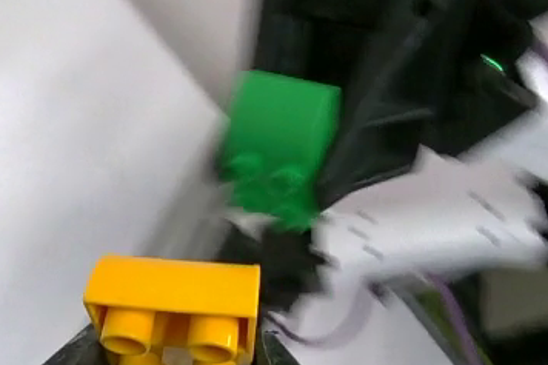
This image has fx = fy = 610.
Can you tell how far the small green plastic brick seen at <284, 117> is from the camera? 18.5 centimeters from the camera.
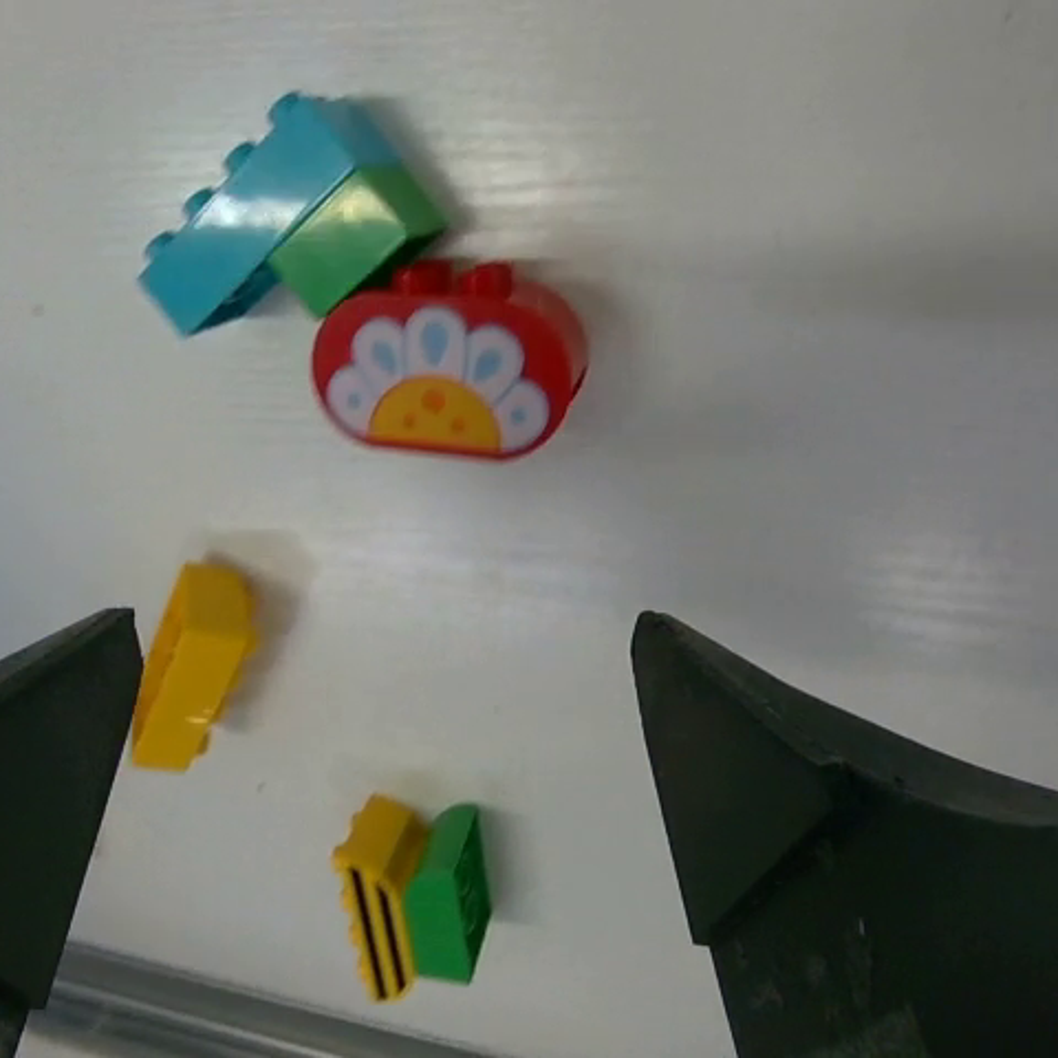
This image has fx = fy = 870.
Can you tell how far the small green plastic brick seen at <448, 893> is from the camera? 26.4 centimeters from the camera.
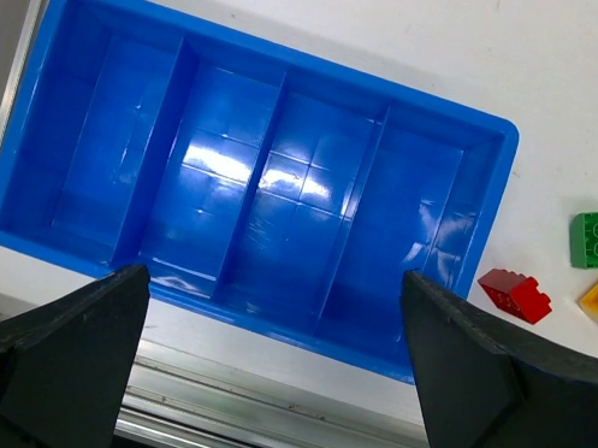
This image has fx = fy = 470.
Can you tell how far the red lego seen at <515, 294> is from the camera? 35.6 centimeters from the camera.
